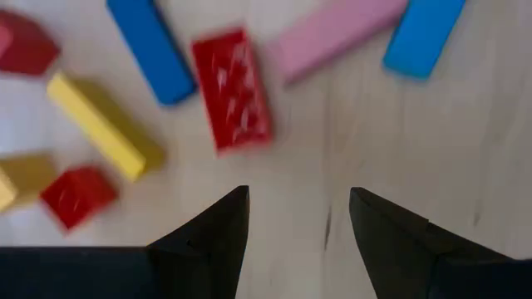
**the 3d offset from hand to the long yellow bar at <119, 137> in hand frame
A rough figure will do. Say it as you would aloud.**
Left by ten centimetres; up by one centimetre; forward by five centimetres.

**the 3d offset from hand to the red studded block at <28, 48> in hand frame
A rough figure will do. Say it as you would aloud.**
Left by fifteen centimetres; up by six centimetres; forward by seven centimetres.

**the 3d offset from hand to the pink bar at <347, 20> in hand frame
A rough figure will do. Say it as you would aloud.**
Right by three centimetres; up by seven centimetres; forward by six centimetres.

